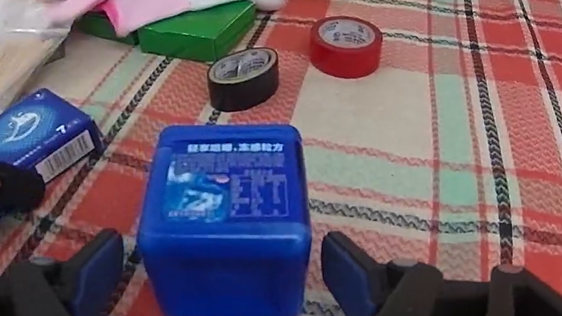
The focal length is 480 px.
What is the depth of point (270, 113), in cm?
26.5
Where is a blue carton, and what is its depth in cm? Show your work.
Location: (224, 241)
Opposite edges: (140, 223), (309, 223)
Apparent size = 309 - 140 = 169 px
Real size ≈ 5.2 cm
Distance from the camera = focal length * real size / apparent size = 480 * 5.2 / 169 = 14.8 cm
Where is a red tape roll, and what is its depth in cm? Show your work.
Location: (342, 45)
Opposite edges: (309, 47), (381, 47)
Apparent size = 381 - 309 = 72 px
Real size ≈ 4.5 cm
Distance from the camera = focal length * real size / apparent size = 480 * 4.5 / 72 = 30.0 cm
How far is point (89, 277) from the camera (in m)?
0.100
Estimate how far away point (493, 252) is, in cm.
17.5
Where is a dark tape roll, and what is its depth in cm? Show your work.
Location: (242, 80)
Opposite edges: (208, 83), (279, 76)
Apparent size = sqrt((279 - 208)^2 + (83 - 76)^2) = 71 px
Real size ≈ 4.1 cm
Distance from the camera = focal length * real size / apparent size = 480 * 4.1 / 71 = 27.7 cm
